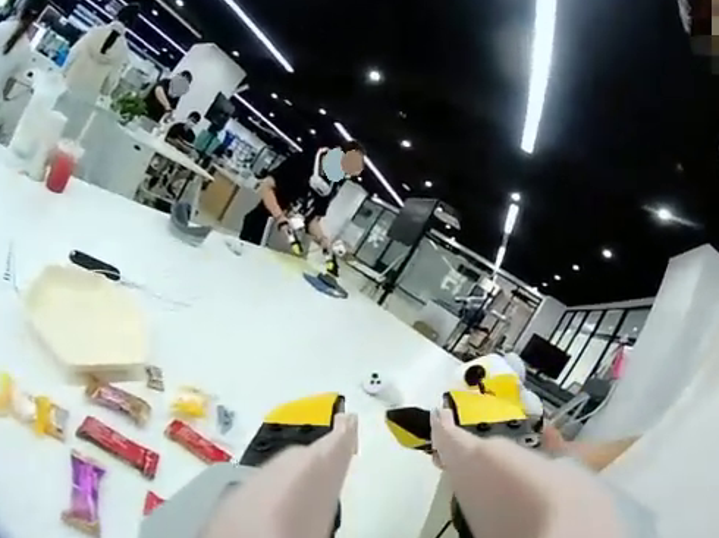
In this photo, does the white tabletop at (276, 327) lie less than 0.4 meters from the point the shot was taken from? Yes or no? No.
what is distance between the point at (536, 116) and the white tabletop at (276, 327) 2.25 meters.
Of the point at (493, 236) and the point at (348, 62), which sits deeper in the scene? The point at (493, 236).
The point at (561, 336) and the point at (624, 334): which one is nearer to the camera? The point at (624, 334).
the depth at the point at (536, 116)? 1.83 meters.
